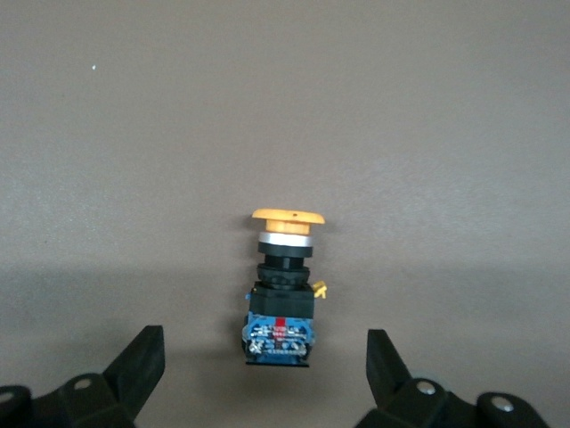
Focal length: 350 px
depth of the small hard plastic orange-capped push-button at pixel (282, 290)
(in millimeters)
About 167 mm from the camera.
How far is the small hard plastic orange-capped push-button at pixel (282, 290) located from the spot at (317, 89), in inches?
About 4.8 in.
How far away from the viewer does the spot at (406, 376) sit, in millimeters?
Depth: 115 mm.
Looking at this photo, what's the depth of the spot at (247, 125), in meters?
Around 0.204 m.
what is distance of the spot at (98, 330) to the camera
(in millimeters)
Maybe 187 mm.
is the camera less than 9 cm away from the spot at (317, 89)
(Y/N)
N
